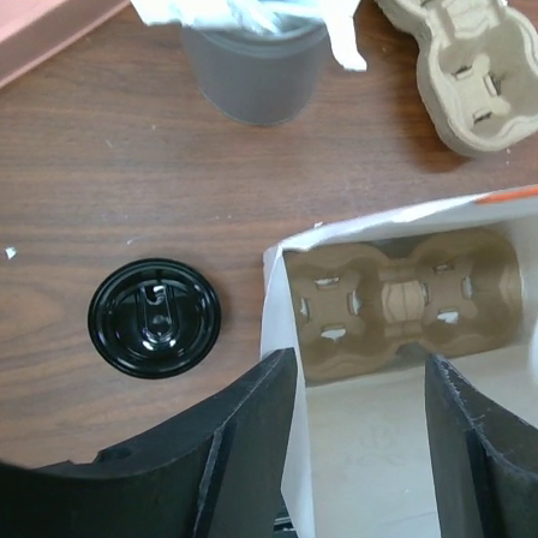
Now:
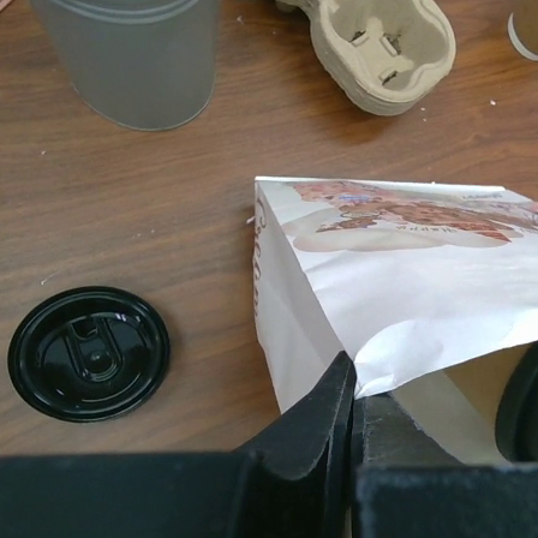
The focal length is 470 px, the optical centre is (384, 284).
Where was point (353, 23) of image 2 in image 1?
[461, 59]
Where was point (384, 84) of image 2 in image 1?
[475, 125]
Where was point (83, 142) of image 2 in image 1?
[189, 123]
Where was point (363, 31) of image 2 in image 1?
[469, 66]
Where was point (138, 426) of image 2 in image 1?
[179, 385]
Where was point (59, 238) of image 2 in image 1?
[150, 206]
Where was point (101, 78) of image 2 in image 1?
[217, 80]
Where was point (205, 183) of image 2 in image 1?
[286, 182]
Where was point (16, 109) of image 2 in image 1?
[140, 84]
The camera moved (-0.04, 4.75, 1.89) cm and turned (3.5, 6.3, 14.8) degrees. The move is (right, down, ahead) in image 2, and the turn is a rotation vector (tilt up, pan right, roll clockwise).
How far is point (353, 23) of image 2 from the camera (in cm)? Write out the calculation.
Match in image 1: (461, 59)
Lens distortion: small
Corrected for the turn = (461, 59) rotated by (-3.5, -6.3, -14.8) degrees = (354, 89)
Shift in y = 89 - 23 = 66 px
Pixels from centre = 89 - 284 = -195 px
Depth = (focal length * move down - pixels from centre * move ahead) / shift = (470 * 4.75 - (-195) * 1.89) / 66 = (2232.5 - (-368.55)) / 66 = 2601.05 / 66 = 39.4 cm
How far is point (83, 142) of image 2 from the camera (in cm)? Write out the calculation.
Match in image 1: (189, 123)
Lens distortion: small
Corrected for the turn = (189, 123) rotated by (-3.5, -6.3, -14.8) degrees = (96, 210)
Shift in y = 210 - 142 = 68 px
Pixels from centre = 210 - 284 = -74 px
Depth = (focal length * move down - pixels from centre * move ahead) / shift = (470 * 4.75 - (-74) * 1.89) / 68 = (2232.5 - (-139.86)) / 68 = 2372.36 / 68 = 34.9 cm
